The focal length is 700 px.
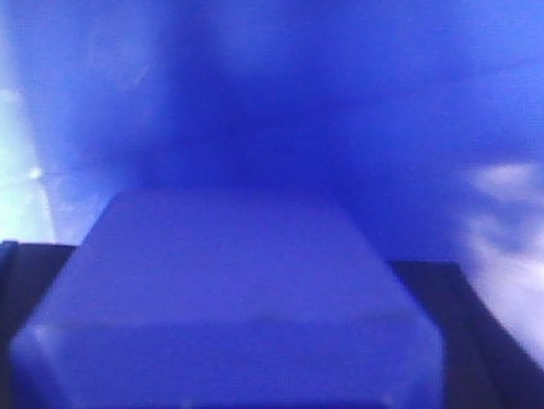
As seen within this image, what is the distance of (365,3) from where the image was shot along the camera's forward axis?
20.3 cm

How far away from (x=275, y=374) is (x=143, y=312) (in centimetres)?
1.5

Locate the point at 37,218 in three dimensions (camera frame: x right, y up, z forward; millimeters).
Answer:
(-70, -4, 208)

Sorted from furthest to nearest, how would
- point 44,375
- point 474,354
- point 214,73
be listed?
point 214,73, point 474,354, point 44,375

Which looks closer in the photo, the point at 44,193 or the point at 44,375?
the point at 44,375

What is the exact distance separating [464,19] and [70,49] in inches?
4.59

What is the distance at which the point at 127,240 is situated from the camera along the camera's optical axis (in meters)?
0.097

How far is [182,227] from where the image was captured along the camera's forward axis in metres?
0.104

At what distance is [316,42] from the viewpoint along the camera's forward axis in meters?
0.202

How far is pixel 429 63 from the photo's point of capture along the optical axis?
20.4cm

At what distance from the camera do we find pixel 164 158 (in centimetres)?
21.0

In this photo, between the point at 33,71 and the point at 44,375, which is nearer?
the point at 44,375

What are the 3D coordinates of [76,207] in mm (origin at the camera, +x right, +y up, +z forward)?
(-59, -1, 209)

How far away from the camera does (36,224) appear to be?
0.683 feet

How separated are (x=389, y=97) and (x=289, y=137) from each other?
0.100 feet

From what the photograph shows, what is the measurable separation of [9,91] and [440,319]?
16.0 cm

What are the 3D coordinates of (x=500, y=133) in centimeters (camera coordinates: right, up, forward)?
(6.3, 2.0, 20.0)

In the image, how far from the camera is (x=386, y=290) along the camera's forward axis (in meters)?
0.080

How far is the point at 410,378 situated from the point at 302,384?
1.0 cm

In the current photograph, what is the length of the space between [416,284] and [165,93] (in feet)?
0.415

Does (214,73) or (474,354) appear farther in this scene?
(214,73)

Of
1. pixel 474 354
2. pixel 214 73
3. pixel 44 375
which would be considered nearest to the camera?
pixel 44 375

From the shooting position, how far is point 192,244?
0.314ft
